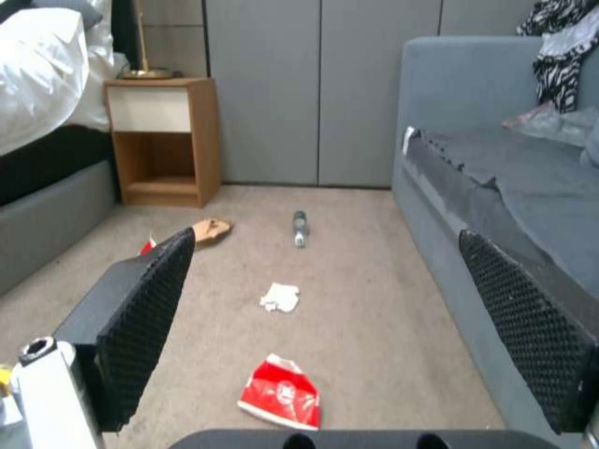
Operator: What is the true 3D distance from point x=536, y=81 to point x=365, y=357? Use centimeters. Leave out the unit.
Robot: 122.7
Operator: What is the true 3D distance from point x=80, y=187 to point x=43, y=86? Use centimeters. Leave out the unit.
Robot: 30.2
Operator: What is the true 3D distance from point x=443, y=40 to point x=520, y=149? Use centimeters. Leave out the unit.
Robot: 59.7
Operator: Depth estimate for point x=536, y=81, please. Use centimeters. Leave out the unit.
Robot: 126.4
Operator: What's the depth to point x=443, y=40? Use centimeters. Leave out the unit.
Robot: 130.5
Operator: What depth would a depth sensor at the camera report for point x=520, y=149? Use centimeters. Leave out the unit.
Robot: 89.0
Operator: Of point x=80, y=187 and point x=365, y=357, which one is farther from the camera?
Robot: point x=80, y=187
